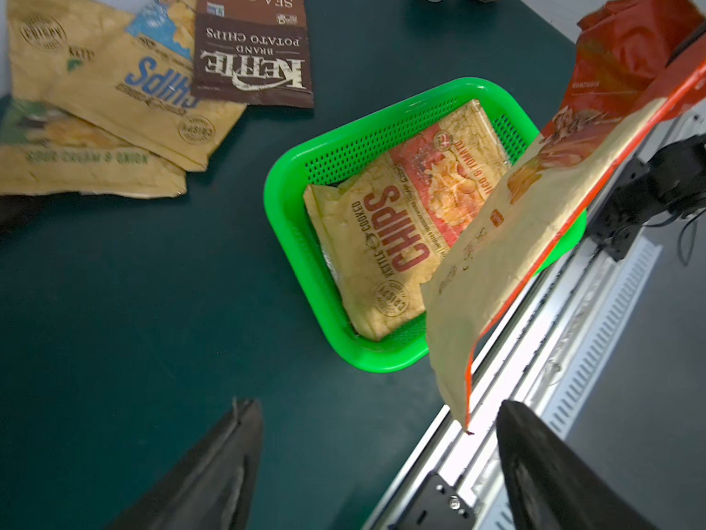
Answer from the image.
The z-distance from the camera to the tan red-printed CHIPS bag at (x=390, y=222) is 409mm.
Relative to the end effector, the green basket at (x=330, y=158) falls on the left.
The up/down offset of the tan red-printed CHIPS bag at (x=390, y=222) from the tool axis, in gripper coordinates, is 74mm down.
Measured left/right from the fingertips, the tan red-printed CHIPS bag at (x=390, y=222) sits 12mm to the right.
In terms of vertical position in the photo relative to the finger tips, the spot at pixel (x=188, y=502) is further down.
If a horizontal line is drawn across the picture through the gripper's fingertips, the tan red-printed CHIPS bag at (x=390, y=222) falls above it.
